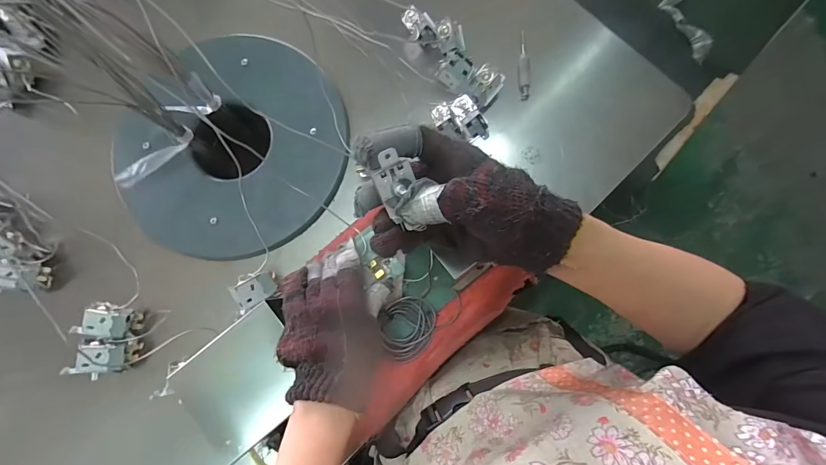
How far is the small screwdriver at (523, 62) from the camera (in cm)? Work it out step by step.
Edge pixels: (524, 31), (524, 101)
Real size parallel to the image plane ≈ 9.8 cm
Apparent size = 101 − 31 = 70 px
Focal length ≈ 370 px
Distance from the camera = focal length × real size / apparent size = 370 × 9.8 / 70 = 51.8 cm
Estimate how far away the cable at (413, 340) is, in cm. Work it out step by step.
Edge pixels: (408, 295), (408, 361)
Real size parallel to the image plane ≈ 8.0 cm
Apparent size = 361 − 295 = 66 px
Distance from the camera = focal length × real size / apparent size = 370 × 8.0 / 66 = 44.8 cm
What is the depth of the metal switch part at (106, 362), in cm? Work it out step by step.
Edge pixels: (60, 373), (144, 342)
Real size parallel to the image plane ≈ 11.0 cm
Apparent size = √((144 − 60)² + (373 − 342)²) = 90 px
Distance from the camera = focal length × real size / apparent size = 370 × 11.0 / 90 = 45.2 cm
